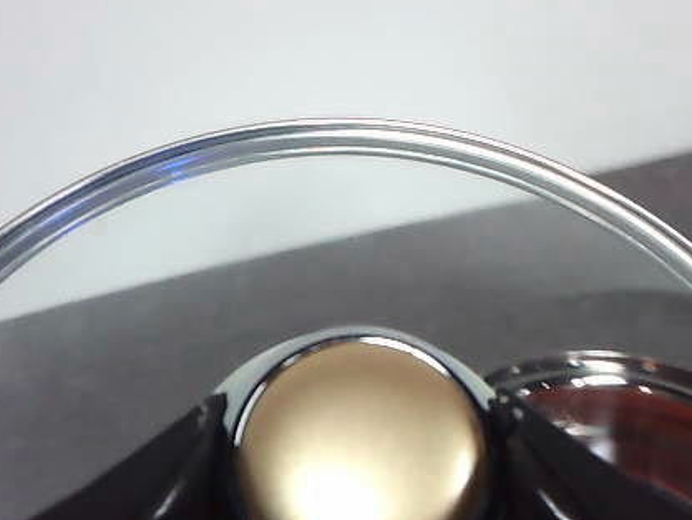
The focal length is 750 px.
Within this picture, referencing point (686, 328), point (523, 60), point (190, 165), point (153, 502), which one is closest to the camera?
point (153, 502)

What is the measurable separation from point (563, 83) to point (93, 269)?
573 millimetres

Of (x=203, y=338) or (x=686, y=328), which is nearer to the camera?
(x=686, y=328)

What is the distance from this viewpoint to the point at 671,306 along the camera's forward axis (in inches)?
28.80

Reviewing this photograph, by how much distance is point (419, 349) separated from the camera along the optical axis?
4.74 inches

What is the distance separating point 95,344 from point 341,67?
396mm

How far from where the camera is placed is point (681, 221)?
2.790 ft

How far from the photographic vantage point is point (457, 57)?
31.95 inches

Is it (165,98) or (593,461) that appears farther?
(165,98)

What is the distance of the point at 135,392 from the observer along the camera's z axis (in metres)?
0.744

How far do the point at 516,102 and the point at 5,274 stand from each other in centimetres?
74.4

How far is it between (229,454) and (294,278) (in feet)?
2.485

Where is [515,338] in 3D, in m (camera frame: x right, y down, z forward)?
(0.164, 0.076, 0.729)

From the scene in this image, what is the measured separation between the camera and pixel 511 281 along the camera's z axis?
0.803 m

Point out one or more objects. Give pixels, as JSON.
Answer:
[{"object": "glass lid", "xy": [316, 246]}]

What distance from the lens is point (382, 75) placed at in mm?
803

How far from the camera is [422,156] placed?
22.3 cm

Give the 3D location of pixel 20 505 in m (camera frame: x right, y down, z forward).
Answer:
(-0.274, 0.207, 0.643)
